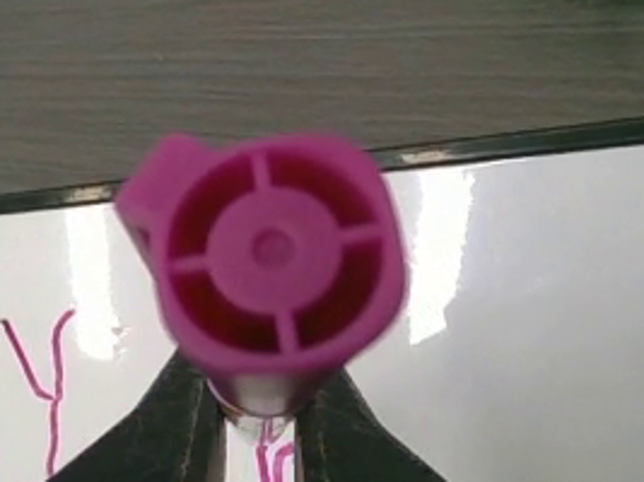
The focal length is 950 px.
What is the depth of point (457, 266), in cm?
21.4
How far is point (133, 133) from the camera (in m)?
0.541
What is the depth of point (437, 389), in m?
0.216
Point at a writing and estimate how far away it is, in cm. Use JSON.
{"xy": [51, 396], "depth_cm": 26.1}
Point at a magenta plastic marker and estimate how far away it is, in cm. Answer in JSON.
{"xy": [266, 239], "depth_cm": 5.9}
